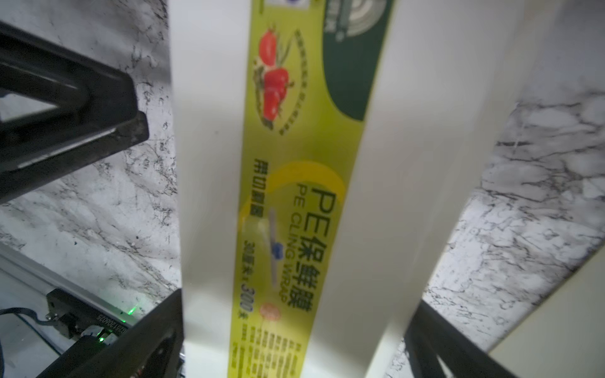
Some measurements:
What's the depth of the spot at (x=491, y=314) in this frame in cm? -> 15.0
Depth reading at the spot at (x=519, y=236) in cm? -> 13.3
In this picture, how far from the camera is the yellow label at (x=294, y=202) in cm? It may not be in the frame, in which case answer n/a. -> 6.0
